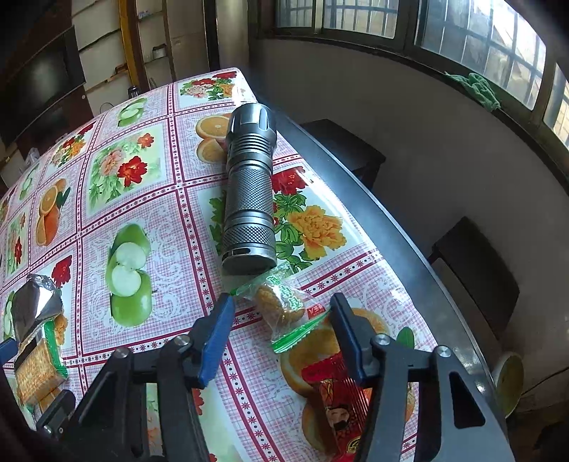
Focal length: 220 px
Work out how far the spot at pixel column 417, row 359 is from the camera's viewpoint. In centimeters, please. about 6.3 centimeters
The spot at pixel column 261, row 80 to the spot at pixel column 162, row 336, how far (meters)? about 1.886 meters
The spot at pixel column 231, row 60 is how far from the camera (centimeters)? about 130.2 centimeters
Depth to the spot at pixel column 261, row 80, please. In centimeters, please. about 147.3 centimeters
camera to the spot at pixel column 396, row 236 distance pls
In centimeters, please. about 14.9 centimeters
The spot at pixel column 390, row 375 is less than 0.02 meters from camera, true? nope
